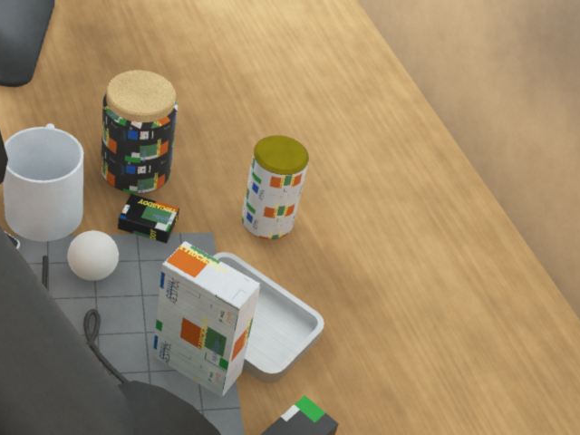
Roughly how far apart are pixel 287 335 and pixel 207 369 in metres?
0.123

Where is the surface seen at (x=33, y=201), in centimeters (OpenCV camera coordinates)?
(-28.9, -1.8, 113.6)

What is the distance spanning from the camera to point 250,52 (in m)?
1.496

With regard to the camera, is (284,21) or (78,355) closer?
(78,355)

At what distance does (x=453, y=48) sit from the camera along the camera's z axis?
1393 mm

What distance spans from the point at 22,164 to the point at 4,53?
10.27 inches

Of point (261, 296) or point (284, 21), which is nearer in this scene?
point (261, 296)

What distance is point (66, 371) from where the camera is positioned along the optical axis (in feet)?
2.069

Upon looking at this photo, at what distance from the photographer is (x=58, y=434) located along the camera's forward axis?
0.624 metres

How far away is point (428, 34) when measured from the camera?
1449 millimetres

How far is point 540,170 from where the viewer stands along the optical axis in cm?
125.8

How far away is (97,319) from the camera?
1115 mm

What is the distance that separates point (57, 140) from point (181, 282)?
0.299 m

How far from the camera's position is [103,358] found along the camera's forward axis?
1082 mm

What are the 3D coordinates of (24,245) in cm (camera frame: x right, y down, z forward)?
(-31.0, 3.2, 117.8)

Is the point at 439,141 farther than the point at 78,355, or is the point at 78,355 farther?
the point at 439,141

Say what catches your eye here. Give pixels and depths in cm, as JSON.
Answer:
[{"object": "jar", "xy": [138, 131], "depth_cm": 118.0}, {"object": "mug", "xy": [43, 198], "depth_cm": 113.4}, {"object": "ball", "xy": [92, 256], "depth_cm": 111.9}, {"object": "can", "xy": [274, 187], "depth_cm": 117.5}]

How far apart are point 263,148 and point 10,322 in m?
0.597
